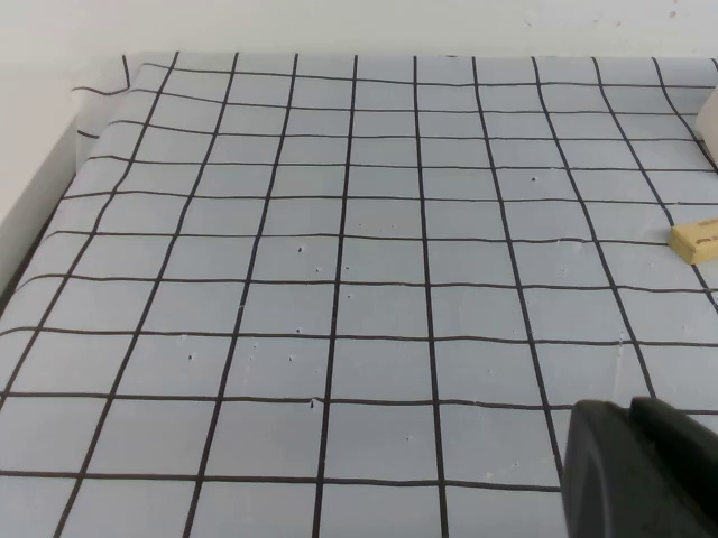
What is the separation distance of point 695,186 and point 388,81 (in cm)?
24.1

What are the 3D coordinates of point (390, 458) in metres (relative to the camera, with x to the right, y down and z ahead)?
(0.015, 0.075, 0.293)

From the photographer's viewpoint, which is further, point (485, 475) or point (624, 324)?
point (624, 324)

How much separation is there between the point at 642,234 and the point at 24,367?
1.135 ft

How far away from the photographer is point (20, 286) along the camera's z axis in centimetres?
37.1

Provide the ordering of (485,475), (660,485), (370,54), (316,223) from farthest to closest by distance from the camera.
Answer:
(370,54) → (316,223) → (485,475) → (660,485)

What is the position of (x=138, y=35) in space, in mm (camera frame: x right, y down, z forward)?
(-176, -203, 559)

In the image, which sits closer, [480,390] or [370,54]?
[480,390]

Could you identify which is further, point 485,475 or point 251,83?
point 251,83

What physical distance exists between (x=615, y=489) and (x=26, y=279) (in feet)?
1.186

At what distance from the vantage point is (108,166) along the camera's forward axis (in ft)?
1.496

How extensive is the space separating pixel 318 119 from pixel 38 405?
0.288 metres

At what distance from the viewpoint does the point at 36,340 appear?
341 millimetres

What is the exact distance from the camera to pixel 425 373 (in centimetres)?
32.8

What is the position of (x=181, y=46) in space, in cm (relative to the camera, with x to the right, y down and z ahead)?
(-14.3, -19.6, 56.6)

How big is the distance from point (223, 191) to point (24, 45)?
0.861 feet

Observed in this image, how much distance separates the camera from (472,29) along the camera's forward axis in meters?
0.559

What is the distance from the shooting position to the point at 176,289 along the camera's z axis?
14.55 inches

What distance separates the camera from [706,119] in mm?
486

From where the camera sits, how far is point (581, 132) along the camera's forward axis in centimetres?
49.8

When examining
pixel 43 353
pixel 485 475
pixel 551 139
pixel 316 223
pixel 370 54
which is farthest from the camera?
pixel 370 54

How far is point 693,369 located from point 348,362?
167 mm

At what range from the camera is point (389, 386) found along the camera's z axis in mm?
322
